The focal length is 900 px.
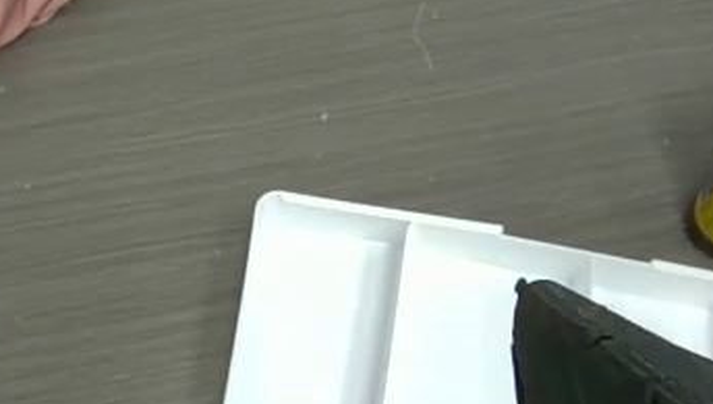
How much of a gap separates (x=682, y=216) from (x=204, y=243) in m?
0.288

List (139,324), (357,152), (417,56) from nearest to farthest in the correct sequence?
(139,324)
(357,152)
(417,56)

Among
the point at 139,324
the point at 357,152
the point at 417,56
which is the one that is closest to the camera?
the point at 139,324

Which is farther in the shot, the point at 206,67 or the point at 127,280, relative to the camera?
the point at 206,67

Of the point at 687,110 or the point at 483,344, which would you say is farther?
the point at 687,110

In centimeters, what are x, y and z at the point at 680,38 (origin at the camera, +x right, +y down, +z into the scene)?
(21.6, -11.0, 62.6)

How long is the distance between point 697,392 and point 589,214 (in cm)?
47.0

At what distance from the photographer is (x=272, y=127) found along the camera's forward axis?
1.813ft

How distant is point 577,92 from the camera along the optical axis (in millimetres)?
594

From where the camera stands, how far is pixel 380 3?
1.990 feet

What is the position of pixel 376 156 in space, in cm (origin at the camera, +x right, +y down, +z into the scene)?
(1.0, -2.8, 55.3)

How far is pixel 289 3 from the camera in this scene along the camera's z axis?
0.597 meters

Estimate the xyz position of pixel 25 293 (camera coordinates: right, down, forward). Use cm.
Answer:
(-18.5, 5.1, 48.4)

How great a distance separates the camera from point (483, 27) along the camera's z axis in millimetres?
609

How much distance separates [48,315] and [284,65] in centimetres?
21.7

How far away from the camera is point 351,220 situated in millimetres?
501

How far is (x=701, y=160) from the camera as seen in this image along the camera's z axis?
58.3cm

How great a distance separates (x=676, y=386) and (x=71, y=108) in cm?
49.5

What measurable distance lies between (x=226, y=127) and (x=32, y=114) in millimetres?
120

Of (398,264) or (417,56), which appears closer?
(398,264)

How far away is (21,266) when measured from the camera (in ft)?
1.610

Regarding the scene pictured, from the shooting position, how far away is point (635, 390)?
4.15 inches

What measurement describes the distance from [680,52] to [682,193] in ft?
0.355
